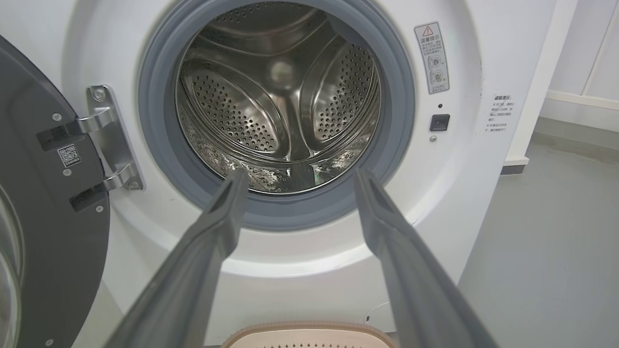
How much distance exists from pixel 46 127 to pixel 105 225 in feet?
0.433

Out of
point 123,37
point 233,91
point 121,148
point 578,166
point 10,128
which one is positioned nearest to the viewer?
point 10,128

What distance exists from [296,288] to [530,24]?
1.610ft

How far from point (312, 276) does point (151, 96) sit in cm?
36.0

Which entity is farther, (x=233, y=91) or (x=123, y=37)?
(x=233, y=91)

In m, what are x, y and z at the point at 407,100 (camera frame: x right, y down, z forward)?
(0.122, -0.092, 0.332)

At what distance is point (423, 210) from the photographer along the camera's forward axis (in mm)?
408

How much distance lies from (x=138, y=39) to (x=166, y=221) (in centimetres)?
25.5

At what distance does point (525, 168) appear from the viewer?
3.768 ft

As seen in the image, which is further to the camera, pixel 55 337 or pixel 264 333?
pixel 264 333

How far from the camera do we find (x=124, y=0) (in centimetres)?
25.8

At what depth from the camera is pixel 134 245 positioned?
0.402 meters

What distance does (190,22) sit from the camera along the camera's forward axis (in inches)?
10.69

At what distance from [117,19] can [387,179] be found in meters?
0.383

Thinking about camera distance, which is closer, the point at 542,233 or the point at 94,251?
the point at 94,251

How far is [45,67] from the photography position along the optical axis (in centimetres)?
26.7

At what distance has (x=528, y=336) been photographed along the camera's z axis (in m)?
0.580

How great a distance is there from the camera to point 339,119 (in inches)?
30.04

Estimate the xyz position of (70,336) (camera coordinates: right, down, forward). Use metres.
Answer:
(-0.286, 0.196, 0.312)

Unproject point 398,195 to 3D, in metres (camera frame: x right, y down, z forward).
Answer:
(0.134, 0.033, 0.410)

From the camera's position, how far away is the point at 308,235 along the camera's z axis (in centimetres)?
44.0

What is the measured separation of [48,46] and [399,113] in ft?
1.310

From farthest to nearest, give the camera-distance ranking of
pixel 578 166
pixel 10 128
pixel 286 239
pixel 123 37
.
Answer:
pixel 578 166
pixel 286 239
pixel 123 37
pixel 10 128
